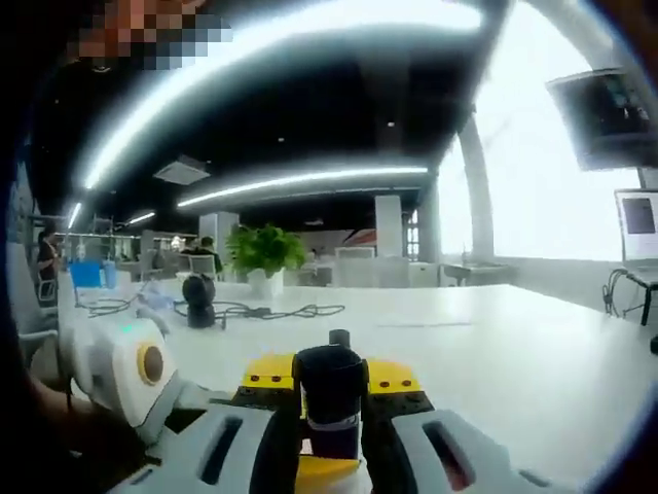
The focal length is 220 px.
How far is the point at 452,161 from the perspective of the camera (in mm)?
2950

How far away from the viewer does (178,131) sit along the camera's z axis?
203.8cm

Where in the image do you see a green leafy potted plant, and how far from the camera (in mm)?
(265,257), 832 mm

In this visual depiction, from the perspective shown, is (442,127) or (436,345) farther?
(442,127)

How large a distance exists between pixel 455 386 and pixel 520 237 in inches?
67.90

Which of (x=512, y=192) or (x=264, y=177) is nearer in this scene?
(x=512, y=192)

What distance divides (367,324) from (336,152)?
335.1 cm

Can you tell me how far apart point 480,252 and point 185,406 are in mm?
2691

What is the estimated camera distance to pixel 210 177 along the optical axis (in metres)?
3.537

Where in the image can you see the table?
(535, 360)

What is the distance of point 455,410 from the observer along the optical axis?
18.0 centimetres

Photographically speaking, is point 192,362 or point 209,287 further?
point 209,287

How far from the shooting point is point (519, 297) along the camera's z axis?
0.663m

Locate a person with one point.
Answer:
(46, 273)

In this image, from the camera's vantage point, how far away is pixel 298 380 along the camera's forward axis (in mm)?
86

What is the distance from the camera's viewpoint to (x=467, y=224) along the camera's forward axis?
2542 millimetres

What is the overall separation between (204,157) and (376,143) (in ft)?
9.383

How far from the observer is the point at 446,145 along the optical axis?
3.064 meters

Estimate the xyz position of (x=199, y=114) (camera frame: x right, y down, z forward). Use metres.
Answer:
(-1.740, -1.753, 1.893)

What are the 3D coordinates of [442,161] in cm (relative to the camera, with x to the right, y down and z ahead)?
(193.4, -174.3, 347.0)
